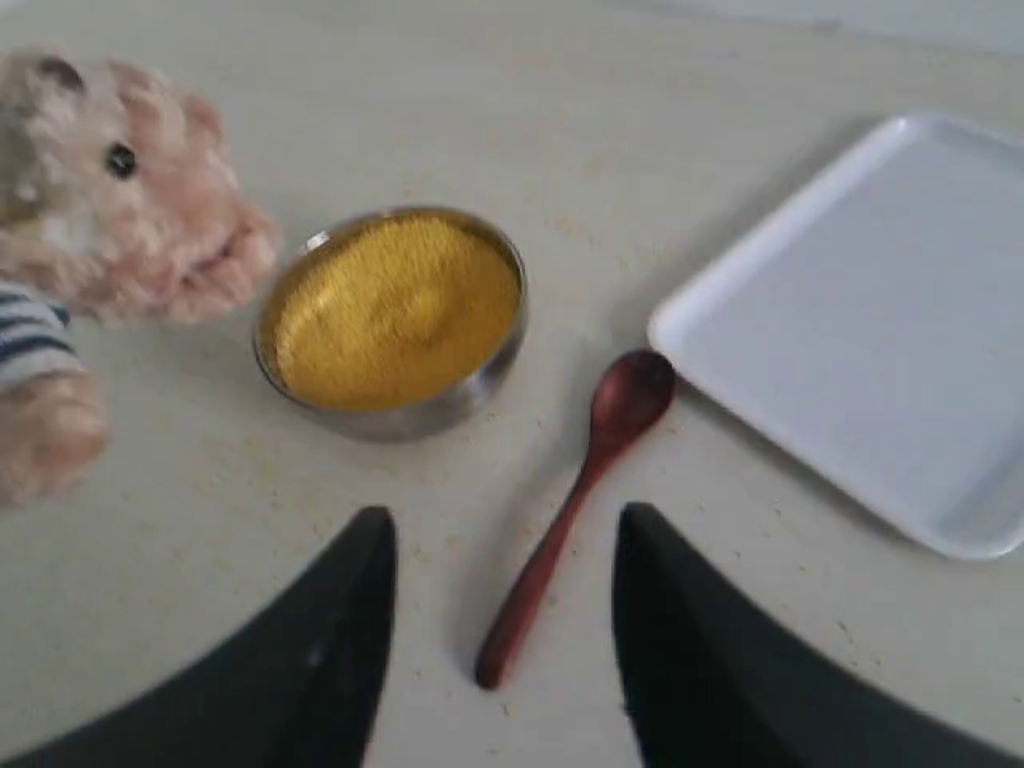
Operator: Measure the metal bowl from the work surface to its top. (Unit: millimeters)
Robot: It stands 59 mm high.
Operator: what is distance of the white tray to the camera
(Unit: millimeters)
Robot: The white tray sits about 416 mm away.
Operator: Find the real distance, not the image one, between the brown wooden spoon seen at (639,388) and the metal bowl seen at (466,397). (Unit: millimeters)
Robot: About 94 mm apart.
